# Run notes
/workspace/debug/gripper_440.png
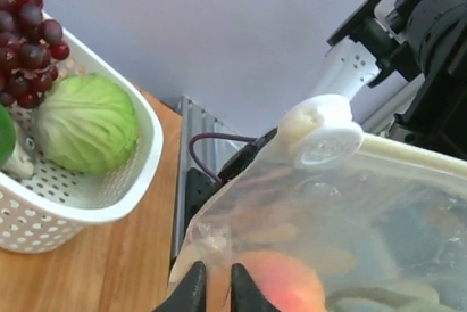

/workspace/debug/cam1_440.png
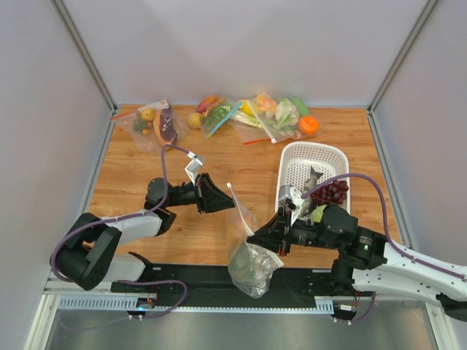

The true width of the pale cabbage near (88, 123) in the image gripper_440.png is 9 centimetres.
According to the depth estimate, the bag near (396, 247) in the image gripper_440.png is 15 centimetres from the camera.
